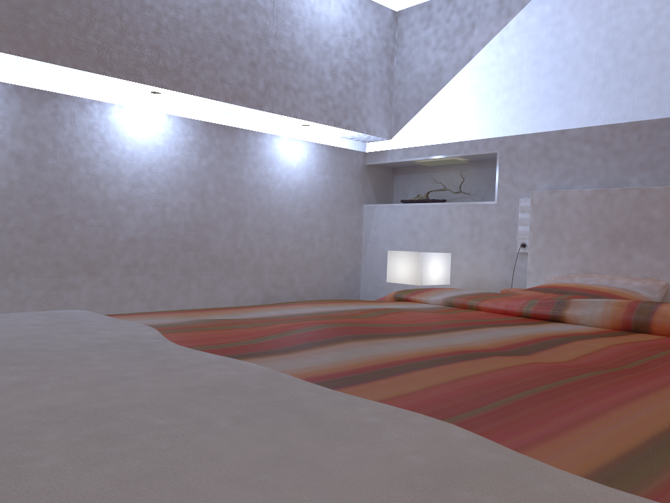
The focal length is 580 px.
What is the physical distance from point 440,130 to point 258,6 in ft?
4.15

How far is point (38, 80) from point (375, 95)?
1.94 metres

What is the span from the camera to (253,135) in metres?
3.32

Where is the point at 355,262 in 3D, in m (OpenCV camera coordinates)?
(0.14, 0.07, 3.93)

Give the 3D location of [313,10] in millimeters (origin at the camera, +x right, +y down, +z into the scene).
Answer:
(-121, -1368, 3302)

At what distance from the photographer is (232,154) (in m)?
3.23

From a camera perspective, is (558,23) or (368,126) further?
(368,126)

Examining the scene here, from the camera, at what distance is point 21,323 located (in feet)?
3.66

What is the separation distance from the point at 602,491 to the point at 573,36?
2.94 m

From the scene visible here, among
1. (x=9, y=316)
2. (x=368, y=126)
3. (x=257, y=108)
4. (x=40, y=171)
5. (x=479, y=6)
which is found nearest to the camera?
(x=9, y=316)

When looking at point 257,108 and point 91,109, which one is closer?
point 91,109

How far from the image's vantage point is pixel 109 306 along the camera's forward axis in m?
2.80

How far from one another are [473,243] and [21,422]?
9.74 ft

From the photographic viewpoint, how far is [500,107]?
126 inches

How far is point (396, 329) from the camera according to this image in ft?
4.51

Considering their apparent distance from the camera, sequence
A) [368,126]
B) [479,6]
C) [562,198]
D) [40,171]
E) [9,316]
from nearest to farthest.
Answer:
[9,316] → [40,171] → [562,198] → [479,6] → [368,126]

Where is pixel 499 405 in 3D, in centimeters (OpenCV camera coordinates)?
(21, 20, 75)

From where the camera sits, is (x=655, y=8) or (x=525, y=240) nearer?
(x=655, y=8)

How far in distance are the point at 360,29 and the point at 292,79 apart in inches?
26.2

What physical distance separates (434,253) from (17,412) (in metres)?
2.54

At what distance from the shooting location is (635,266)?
2588 millimetres

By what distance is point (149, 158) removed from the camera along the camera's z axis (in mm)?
2902

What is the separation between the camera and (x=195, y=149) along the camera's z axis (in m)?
3.07
